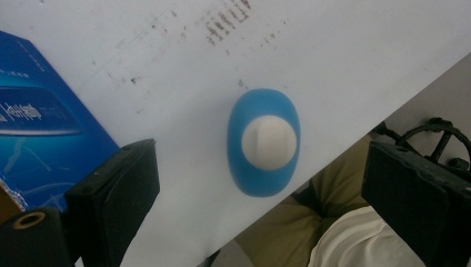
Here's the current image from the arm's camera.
**Would lifting the box near (56, 142) straight up in the picture leave it on the left side of the image?**
Yes.

**Drag the box near (56, 142) horizontally toward the nearest side edge of the frame. Which of its sides is at the front, left or right?**
Left.

